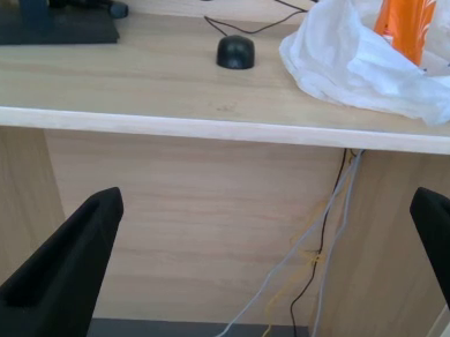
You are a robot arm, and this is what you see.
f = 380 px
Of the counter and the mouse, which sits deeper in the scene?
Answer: The mouse
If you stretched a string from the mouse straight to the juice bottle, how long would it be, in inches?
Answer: 8.1 inches
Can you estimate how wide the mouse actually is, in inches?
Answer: 1.9 inches
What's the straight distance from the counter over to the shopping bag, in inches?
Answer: 11.5 inches
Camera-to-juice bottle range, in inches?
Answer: 17.5 inches
